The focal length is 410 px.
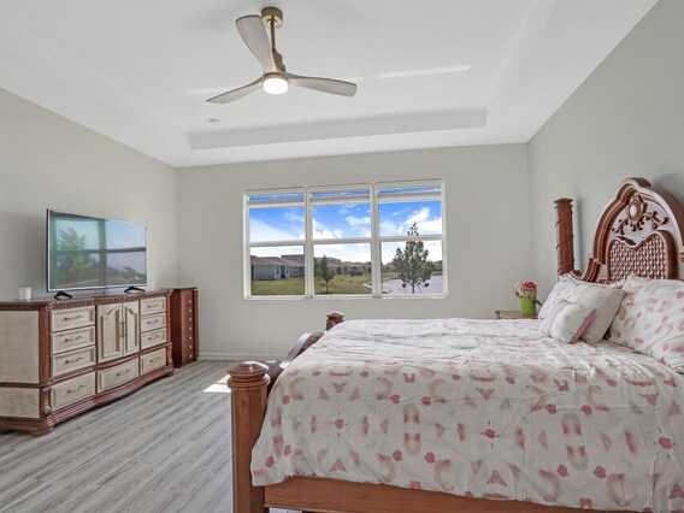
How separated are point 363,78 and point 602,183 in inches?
80.7

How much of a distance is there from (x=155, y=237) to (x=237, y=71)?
254cm

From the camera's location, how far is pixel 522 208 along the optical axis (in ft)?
15.4

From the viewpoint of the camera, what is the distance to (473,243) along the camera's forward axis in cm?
481

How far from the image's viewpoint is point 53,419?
9.81 ft

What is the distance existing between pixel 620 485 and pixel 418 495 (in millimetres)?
694

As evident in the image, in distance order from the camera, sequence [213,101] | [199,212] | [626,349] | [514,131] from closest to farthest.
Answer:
[626,349] → [213,101] → [514,131] → [199,212]

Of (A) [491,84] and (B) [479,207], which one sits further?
(B) [479,207]

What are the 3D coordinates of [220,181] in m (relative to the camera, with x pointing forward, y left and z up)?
(5.37, 1.59, 0.99)

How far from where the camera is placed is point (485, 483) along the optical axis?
1473 mm

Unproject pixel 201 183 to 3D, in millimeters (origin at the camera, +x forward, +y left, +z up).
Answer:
(5423, 1859, 967)

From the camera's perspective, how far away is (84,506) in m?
1.99

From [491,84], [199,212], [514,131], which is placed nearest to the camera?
[491,84]

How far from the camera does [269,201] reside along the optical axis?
17.5 feet

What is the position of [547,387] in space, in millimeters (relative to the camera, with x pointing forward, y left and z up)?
(1505, -762, -484)

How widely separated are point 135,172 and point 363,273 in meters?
2.92

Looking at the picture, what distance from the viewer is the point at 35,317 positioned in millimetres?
2954

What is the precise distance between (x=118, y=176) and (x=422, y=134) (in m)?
3.29

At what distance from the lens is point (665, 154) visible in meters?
2.23

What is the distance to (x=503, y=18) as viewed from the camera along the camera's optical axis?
2645 mm

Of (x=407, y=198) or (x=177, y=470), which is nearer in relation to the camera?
(x=177, y=470)

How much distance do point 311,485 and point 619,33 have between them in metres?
3.11
